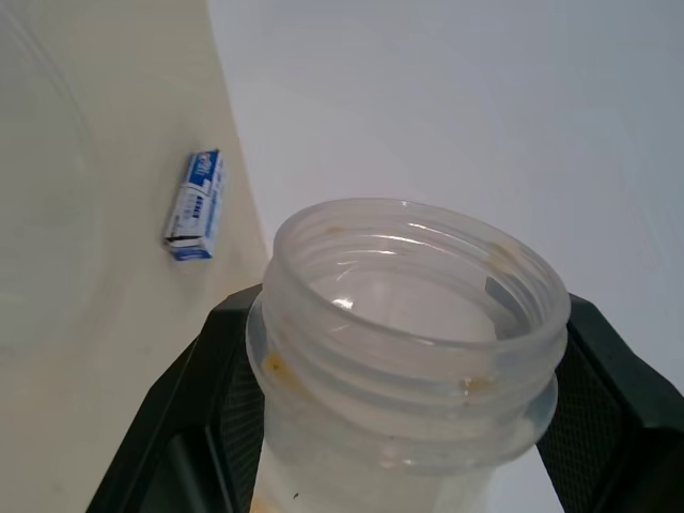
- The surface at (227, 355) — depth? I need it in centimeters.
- Approx. 6.5 cm
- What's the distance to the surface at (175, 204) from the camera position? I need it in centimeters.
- Approx. 42.7 cm
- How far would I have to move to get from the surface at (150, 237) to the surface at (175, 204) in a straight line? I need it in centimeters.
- Approx. 6.1 cm
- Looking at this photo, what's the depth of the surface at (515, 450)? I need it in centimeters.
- Approx. 6.9 cm
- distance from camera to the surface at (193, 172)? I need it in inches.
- Approx. 18.3 in
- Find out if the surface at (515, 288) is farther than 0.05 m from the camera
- Yes
